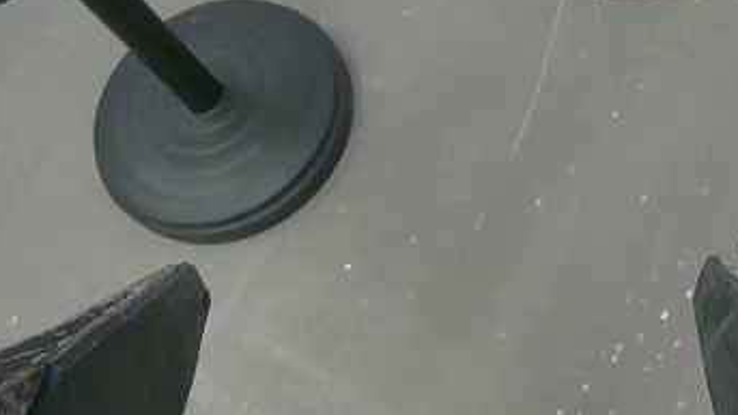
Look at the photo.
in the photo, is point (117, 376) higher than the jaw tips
No.

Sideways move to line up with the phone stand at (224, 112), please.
Left by 97 millimeters.

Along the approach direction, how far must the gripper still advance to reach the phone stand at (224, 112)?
160 millimeters.

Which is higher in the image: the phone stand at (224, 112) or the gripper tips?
The phone stand at (224, 112).

